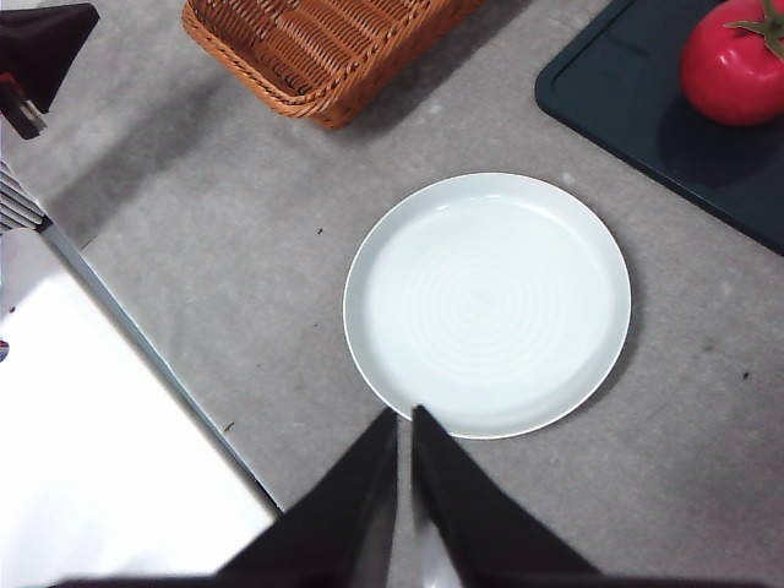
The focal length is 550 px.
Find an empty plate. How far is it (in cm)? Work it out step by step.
Position in the image: (489, 303)
Edge pixels: (343, 306), (631, 306)
Apparent span = 631 - 343 = 288 px
Physical span ≈ 18.6 cm
Depth = focal length · physical span / apparent span = 550 · 18.6 / 288 = 35.5 cm
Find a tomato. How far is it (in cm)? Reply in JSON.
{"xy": [736, 67], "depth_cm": 33.2}
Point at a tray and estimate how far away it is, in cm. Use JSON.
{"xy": [637, 110], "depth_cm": 40.0}
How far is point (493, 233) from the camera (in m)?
0.391
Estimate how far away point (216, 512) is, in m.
0.366
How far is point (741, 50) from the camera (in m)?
0.329
